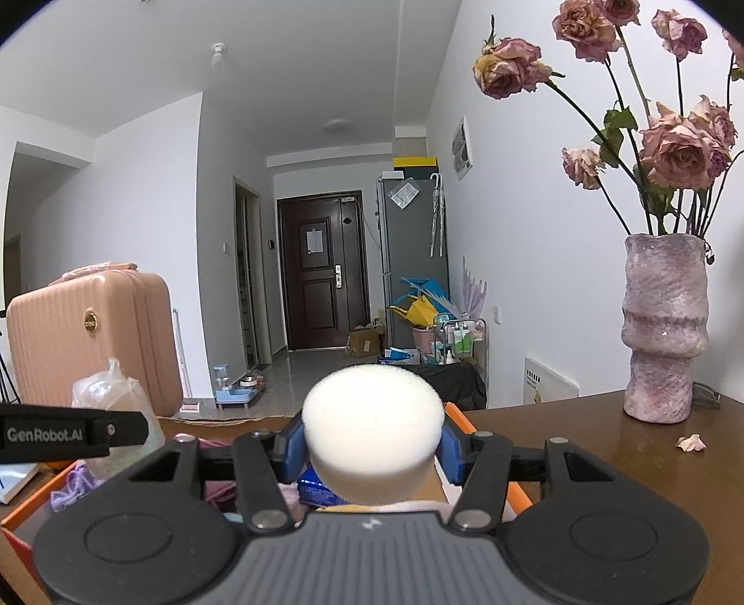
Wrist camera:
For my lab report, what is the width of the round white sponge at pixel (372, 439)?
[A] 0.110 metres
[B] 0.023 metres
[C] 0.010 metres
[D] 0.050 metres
D
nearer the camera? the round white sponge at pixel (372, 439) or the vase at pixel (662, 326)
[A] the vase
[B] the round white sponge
B
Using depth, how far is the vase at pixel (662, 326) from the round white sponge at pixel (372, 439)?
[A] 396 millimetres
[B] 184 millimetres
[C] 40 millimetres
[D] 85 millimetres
A
